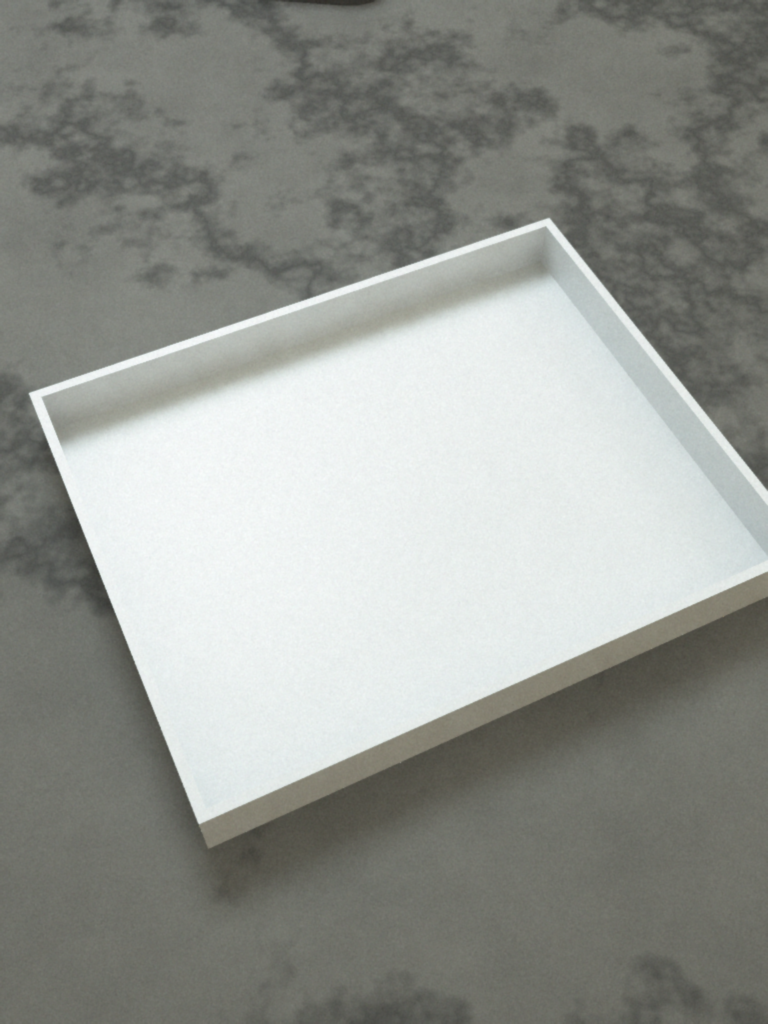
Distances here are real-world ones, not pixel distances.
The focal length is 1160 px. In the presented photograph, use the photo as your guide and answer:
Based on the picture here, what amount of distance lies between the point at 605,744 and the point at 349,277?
23.0 cm

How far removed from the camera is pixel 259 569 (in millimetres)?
415

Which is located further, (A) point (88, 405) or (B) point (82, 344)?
(B) point (82, 344)

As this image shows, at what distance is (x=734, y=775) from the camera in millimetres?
376

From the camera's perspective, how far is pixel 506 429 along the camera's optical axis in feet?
1.478

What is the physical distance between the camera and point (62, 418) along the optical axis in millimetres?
446

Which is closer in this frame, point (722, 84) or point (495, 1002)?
point (495, 1002)

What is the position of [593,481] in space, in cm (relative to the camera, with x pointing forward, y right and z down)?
(43.7, 7.9, -1.1)

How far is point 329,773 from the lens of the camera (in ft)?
1.173

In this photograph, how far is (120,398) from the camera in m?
0.452

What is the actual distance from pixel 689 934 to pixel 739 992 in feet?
0.067

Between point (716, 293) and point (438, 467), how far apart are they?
0.154 m

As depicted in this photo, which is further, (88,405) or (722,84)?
(722,84)

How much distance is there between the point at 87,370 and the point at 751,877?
30.9cm

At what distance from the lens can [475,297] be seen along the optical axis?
1.606 ft

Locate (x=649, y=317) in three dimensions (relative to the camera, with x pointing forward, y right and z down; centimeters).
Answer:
(48.8, 11.1, -8.2)

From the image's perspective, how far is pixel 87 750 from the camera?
14.94 inches

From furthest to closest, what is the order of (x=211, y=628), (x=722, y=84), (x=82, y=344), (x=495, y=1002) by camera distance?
1. (x=722, y=84)
2. (x=82, y=344)
3. (x=211, y=628)
4. (x=495, y=1002)

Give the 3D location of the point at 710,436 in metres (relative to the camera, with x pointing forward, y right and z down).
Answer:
(0.425, 0.120, -0.028)

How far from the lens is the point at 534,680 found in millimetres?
374

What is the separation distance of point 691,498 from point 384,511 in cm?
11.5

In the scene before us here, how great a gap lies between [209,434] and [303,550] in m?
0.065

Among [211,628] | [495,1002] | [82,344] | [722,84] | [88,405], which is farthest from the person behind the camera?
[722,84]
